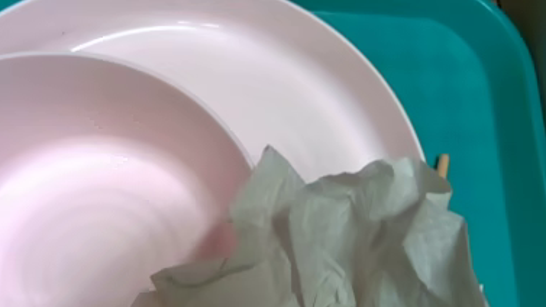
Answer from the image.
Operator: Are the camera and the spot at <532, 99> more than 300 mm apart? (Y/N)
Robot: N
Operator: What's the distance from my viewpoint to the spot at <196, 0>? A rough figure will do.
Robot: 185 mm
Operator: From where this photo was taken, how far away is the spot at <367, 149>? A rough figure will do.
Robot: 185 mm
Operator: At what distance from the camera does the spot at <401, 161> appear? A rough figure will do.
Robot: 98 mm
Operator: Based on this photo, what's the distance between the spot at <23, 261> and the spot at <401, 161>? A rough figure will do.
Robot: 137 mm
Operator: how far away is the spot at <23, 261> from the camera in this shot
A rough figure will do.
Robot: 169 mm
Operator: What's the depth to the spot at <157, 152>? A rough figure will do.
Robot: 178 mm
